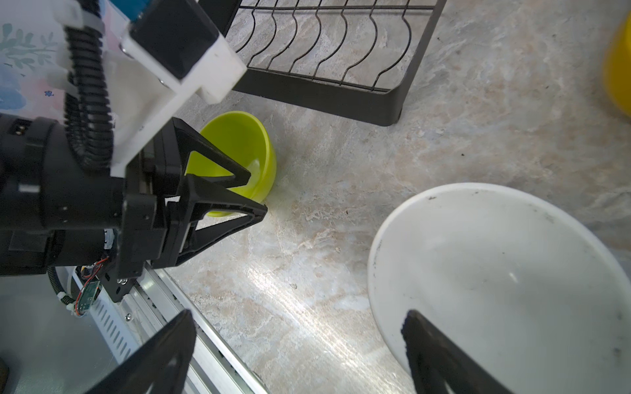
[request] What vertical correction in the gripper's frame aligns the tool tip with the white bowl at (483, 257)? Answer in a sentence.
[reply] The up/down offset of the white bowl at (483, 257) from the tool axis, in the gripper frame, is 4.1 cm down.
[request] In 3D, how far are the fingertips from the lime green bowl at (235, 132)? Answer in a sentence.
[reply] The gap between the jaw tips and the lime green bowl at (235, 132) is about 23.4 cm.
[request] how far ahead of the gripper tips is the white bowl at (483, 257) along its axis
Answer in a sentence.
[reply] The approach depth from the fingertips to the white bowl at (483, 257) is about 8.6 cm.
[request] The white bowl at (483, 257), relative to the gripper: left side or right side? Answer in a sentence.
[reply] In this image, the white bowl at (483, 257) sits on the gripper's right.
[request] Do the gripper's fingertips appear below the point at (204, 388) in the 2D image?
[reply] No.
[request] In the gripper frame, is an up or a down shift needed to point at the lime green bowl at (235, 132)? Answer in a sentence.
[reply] In the gripper's own frame, pointing straight at the lime green bowl at (235, 132) requires the gripper to move up.
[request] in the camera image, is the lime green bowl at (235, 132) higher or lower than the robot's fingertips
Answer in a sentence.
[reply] In the camera image, the lime green bowl at (235, 132) appears higher than the robot's fingertips.
